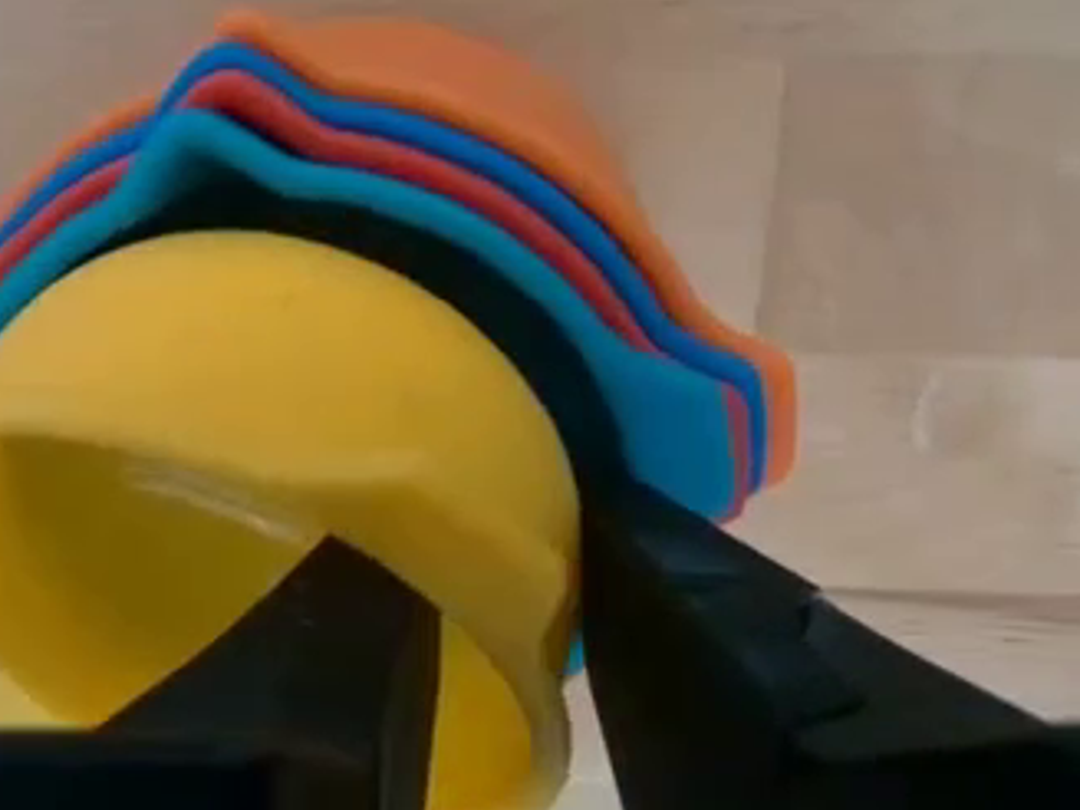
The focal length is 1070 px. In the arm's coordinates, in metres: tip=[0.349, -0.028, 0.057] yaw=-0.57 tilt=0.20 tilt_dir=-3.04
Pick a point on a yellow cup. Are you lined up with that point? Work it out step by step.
Yellow cup: at (238, 400)
Going straight down, the gripper lands at: (516, 500)
Error right in the picture ≈ -0.022 m
Error up in the picture ≈ 0.021 m
Picture right, in the arm's axes = (cos(yaw), sin(yaw)) = (cos(-0.57), sin(-0.57)) = (0.842, -0.540)
Picture up, in the arm's axes = (-sin(yaw), cos(yaw)) = (0.540, 0.842)
Move = error right * picture right + error up * picture up = -0.022 * (0.842, -0.540) + 0.021 * (0.540, 0.842) = (-0.007, 0.030) m
Target = tip + move = (0.349, -0.028) + (-0.007, 0.030) = (0.342, 0.002) m
Length of the move = sqrt((-0.007)^2 + 0.030^2) = 0.031 m
Lined up (within 0.02 m)? 0.031 >= 0.02, so no
